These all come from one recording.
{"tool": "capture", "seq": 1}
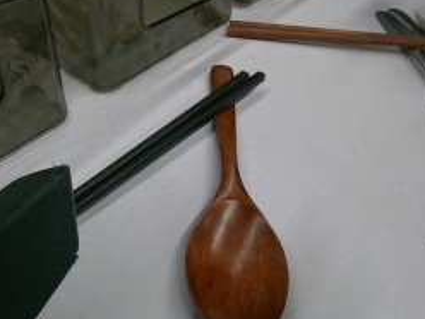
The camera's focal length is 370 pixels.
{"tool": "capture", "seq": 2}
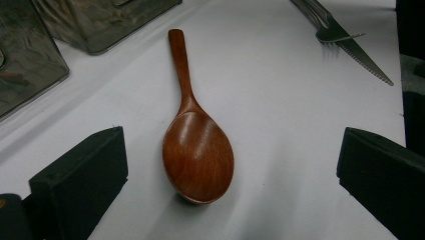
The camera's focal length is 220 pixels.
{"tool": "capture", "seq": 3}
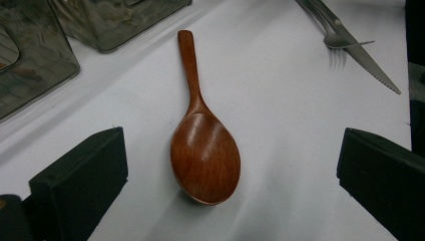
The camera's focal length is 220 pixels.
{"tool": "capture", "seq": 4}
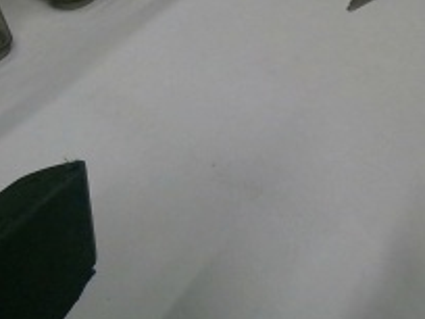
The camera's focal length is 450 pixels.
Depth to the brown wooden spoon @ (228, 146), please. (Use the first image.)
I'd estimate 202 millimeters.
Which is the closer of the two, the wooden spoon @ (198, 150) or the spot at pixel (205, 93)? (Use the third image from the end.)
The wooden spoon @ (198, 150) is closer.
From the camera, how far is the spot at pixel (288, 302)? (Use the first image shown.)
That's 157 millimeters.
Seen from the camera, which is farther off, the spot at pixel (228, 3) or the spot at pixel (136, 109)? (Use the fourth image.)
The spot at pixel (228, 3) is further.
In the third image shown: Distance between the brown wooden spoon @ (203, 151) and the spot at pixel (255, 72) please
I get 107 millimeters.
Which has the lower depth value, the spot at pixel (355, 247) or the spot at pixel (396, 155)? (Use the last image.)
Pretty sure it's the spot at pixel (355, 247).
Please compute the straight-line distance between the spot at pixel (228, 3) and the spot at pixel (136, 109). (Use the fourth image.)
It comes to 75 millimeters.
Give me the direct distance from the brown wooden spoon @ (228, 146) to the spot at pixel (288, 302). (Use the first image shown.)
About 85 millimeters, straight-line.
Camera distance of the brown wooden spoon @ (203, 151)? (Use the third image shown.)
Close to 132 millimeters.
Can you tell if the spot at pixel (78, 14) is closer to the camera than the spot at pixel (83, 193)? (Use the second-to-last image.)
No
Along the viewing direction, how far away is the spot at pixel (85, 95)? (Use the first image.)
It's 231 millimeters away.
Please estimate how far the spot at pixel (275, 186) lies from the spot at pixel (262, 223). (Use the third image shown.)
Approximately 25 millimeters.
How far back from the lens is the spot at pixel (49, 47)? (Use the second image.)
Roughly 160 millimeters.
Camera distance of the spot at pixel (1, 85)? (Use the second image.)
I'd estimate 142 millimeters.
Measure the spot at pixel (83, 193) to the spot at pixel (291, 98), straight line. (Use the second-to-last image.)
About 169 millimeters.
